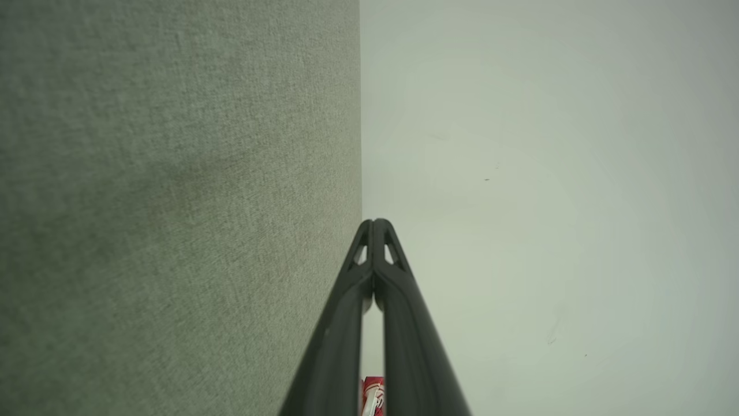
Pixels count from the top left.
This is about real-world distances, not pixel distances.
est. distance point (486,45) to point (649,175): 278 mm
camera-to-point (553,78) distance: 341 mm
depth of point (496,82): 360 mm
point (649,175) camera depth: 353 mm
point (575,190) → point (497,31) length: 231 mm
